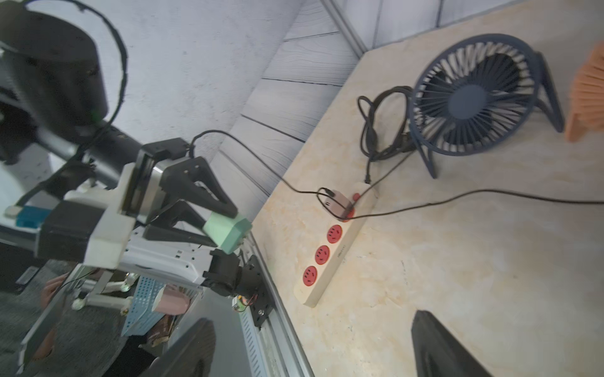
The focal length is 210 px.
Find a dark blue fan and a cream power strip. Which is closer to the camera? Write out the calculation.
Dark blue fan: at (475, 98), depth ~ 26.4 cm
Cream power strip: at (334, 241), depth ~ 40.0 cm
Comparison: 26.4 < 40.0
Closer: dark blue fan
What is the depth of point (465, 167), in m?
0.314
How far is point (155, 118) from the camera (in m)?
0.706
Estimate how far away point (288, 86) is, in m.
0.718
